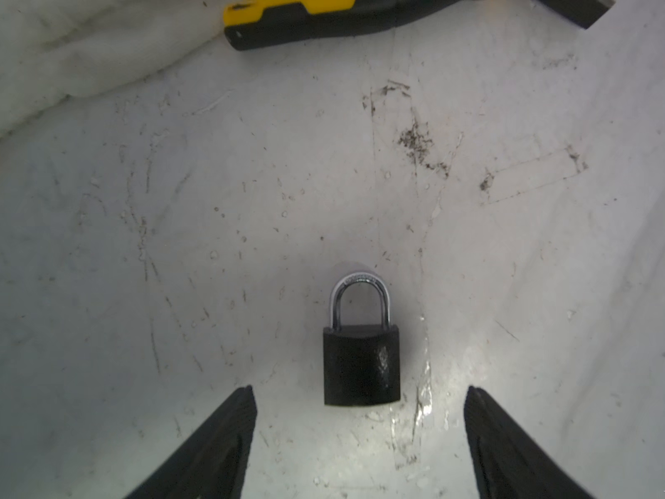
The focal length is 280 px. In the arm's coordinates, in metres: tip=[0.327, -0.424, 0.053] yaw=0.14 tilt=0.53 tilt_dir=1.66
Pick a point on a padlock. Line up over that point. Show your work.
Padlock: at (362, 367)
Going straight down, the gripper lands at: (359, 384)
Error right in the picture ≈ 0.001 m
Error up in the picture ≈ 0.007 m
Picture right, in the arm's axes = (cos(yaw), sin(yaw)) = (cos(0.14), sin(0.14)) = (0.990, 0.140)
Picture up, in the arm's axes = (-sin(yaw), cos(yaw)) = (-0.140, 0.990)
Move = error right · picture right + error up · picture up = 0.001 · (0.990, 0.140) + 0.007 · (-0.140, 0.990) = (0.000, 0.007) m
Target = tip + move = (0.327, -0.424) + (0.000, 0.007) = (0.327, -0.417) m
Length of the move = √(0.000² + 0.007²) = 0.007 m
Lined up before the move (within 0.02 m)? 0.007 < 0.02, so yes
